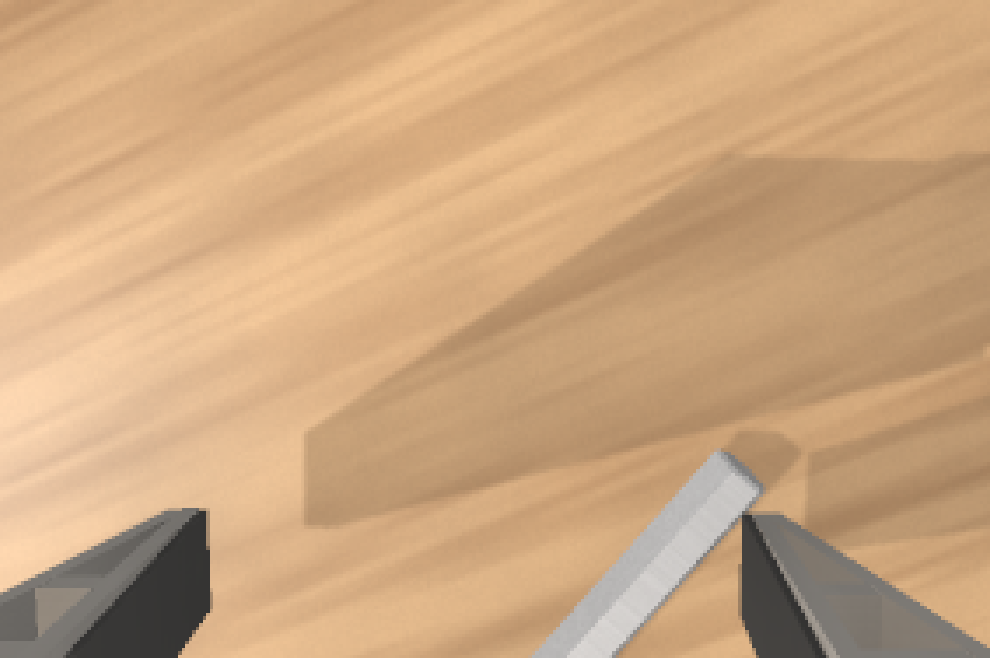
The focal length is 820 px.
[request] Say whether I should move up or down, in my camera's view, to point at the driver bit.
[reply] down
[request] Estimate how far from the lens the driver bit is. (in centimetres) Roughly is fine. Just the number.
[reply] 12
